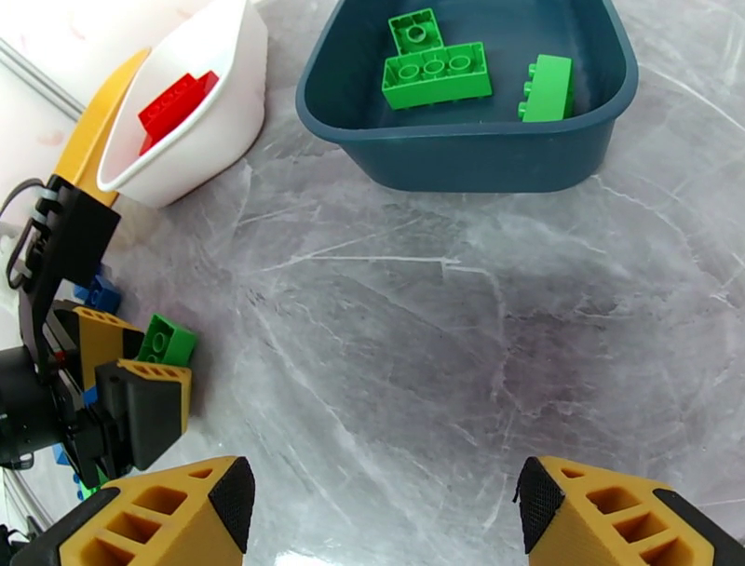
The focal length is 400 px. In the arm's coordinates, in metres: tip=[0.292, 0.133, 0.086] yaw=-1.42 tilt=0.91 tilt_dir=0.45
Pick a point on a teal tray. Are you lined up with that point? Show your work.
Teal tray: pixel (467, 154)
Going straight down, the gripper lands at: (452, 458)
Gap right in the image ≈ 0.024 m
Gap up in the image ≈ 0.116 m
Image right, in the arm's axes = (cos(yaw), sin(yaw)) = (cos(-1.42), sin(-1.42)) = (0.150, -0.989)
Image up, in the arm's axes = (-sin(yaw), cos(yaw)) = (0.989, 0.150)
Move = gap right × image right + gap up × image up = 0.024 × (0.150, -0.989) + 0.116 × (0.989, 0.150) = (0.118, -0.006) m
Goal = tip + move = (0.292, 0.133) + (0.118, -0.006) = (0.410, 0.127) m
Distance to move = √(0.118² + (-0.006)²) = 0.118 m
Lined up (within 0.02 m)? 0.118 ≥ 0.02, so no
